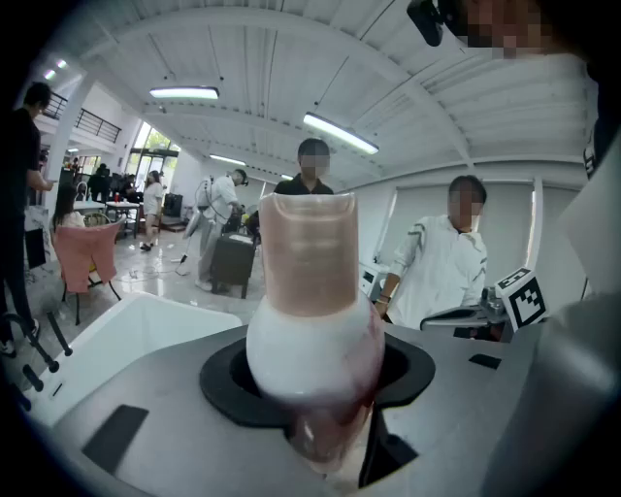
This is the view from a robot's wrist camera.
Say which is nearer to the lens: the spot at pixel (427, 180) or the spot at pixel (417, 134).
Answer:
spot at pixel (417, 134)
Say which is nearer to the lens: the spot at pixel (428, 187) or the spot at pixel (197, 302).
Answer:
spot at pixel (197, 302)
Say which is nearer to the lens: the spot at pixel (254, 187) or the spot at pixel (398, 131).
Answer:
spot at pixel (398, 131)
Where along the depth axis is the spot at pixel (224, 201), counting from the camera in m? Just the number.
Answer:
1.63
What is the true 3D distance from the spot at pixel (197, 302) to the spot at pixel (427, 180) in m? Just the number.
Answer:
3.93
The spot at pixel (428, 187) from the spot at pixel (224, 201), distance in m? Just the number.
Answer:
3.35
